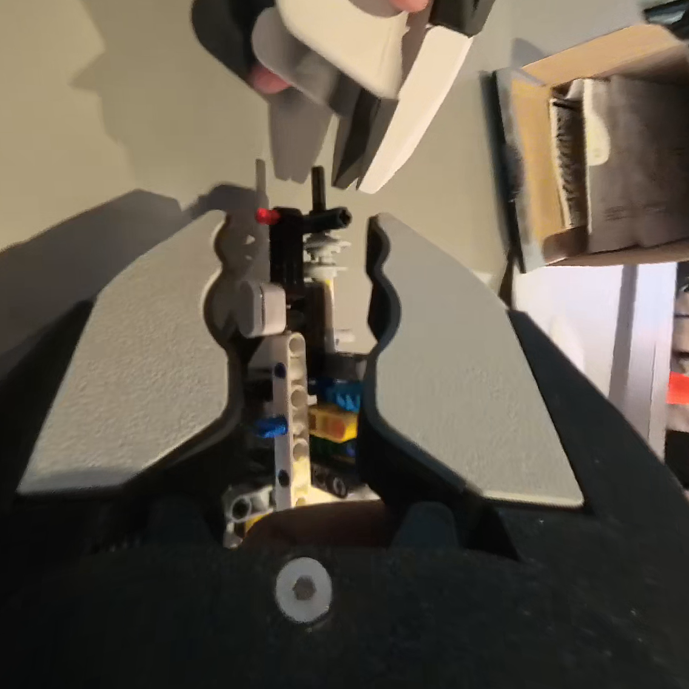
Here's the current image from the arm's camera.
What depth would a depth sensor at the camera report for the point at x=51, y=316 (cm)? Don't use digits.
Answer:
fourteen centimetres
What depth would a depth sensor at the camera report for the cardboard box at x=635, y=159 (cm)? Don't use digits.
Answer:
forty centimetres
What depth would a depth sensor at the camera report for the black pin at x=316, y=187 (cm)? Don't use digits.
Answer:
sixteen centimetres
